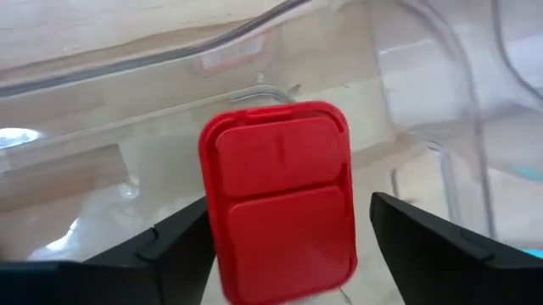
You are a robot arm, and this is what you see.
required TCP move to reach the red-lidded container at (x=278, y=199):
left: 9 millimeters, up: 14 millimeters, back: 22 millimeters
